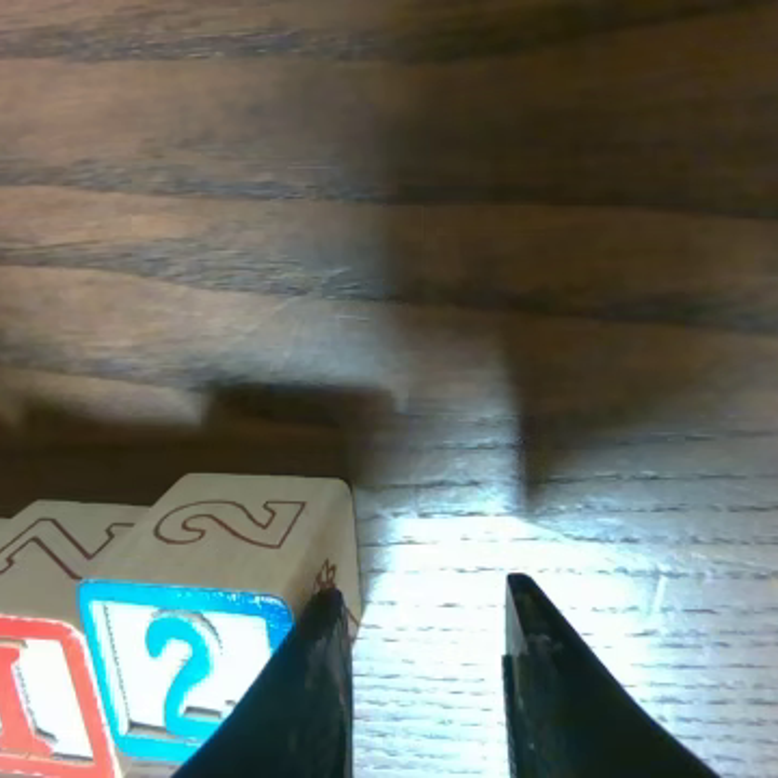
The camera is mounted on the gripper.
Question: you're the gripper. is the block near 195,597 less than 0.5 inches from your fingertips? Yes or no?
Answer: no

